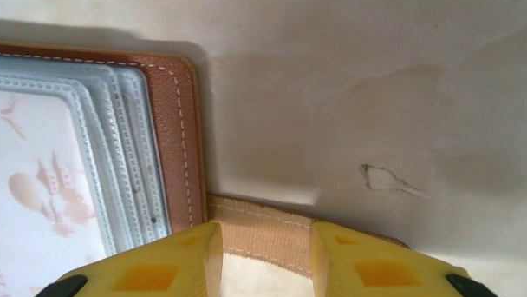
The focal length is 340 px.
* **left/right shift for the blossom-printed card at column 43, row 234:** 7 cm to the left
